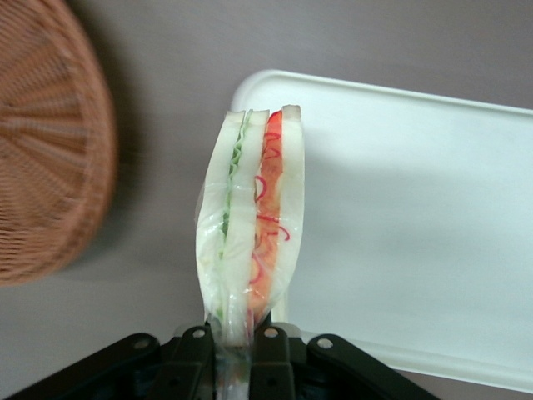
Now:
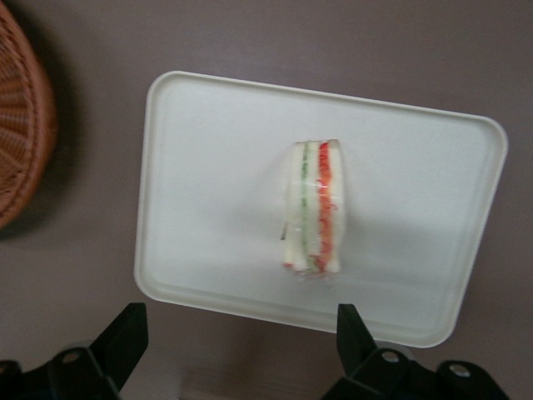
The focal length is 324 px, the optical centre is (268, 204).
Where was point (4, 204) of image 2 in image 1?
[60, 243]
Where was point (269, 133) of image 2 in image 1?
[387, 150]
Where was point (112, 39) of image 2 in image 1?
[184, 24]
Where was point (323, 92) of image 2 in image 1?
[466, 97]
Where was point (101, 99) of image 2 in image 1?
[169, 104]
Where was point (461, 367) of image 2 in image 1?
on the gripper
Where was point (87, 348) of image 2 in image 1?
on the gripper
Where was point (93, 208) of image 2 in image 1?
[159, 237]
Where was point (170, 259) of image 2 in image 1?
hidden
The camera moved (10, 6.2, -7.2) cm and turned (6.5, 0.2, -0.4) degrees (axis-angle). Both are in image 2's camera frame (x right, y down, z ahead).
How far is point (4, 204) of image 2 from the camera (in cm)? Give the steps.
In image 1: (60, 243)
Lens distortion: small
With the camera's turn undone = (60, 243) rotated by (-6.5, -0.2, 0.4) degrees = (54, 280)
Shift in y = 280 - 204 = 76 px
Pixels from centre = 280 - 204 = 76 px
Depth = (focal length · move down - pixels from centre · move ahead) / shift = (324 · 6.2 - 76 · (-7.2)) / 76 = (2008.8 - (-547.2)) / 76 = 2556 / 76 = 33.6 cm
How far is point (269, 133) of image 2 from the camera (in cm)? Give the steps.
In image 1: (387, 150)
Lens distortion: small
With the camera's turn undone = (387, 150) rotated by (-6.5, -0.2, 0.4) degrees = (385, 188)
Shift in x = 385 - 269 = 116 px
Pixels from centre = 385 - 268 = 117 px
Depth = (focal length · move right - pixels from centre · move ahead) / shift = (324 · 10 - 117 · (-7.2)) / 116 = (3240 - (-842.4)) / 116 = 4082.4 / 116 = 35.2 cm
